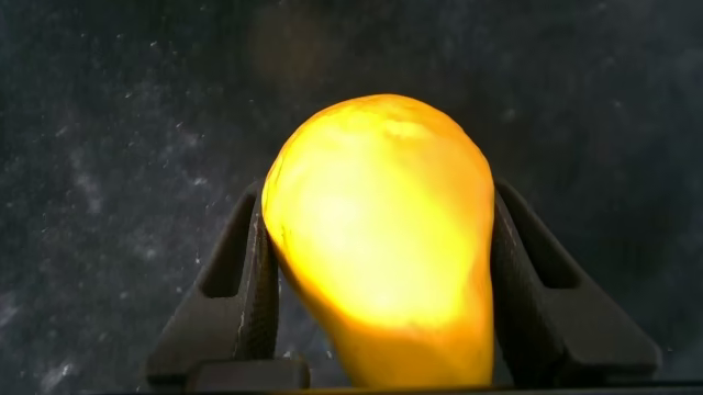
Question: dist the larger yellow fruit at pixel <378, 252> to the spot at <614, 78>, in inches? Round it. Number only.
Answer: 7

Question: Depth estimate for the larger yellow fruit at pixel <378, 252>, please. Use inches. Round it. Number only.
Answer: 3

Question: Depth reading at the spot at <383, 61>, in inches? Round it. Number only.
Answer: 6

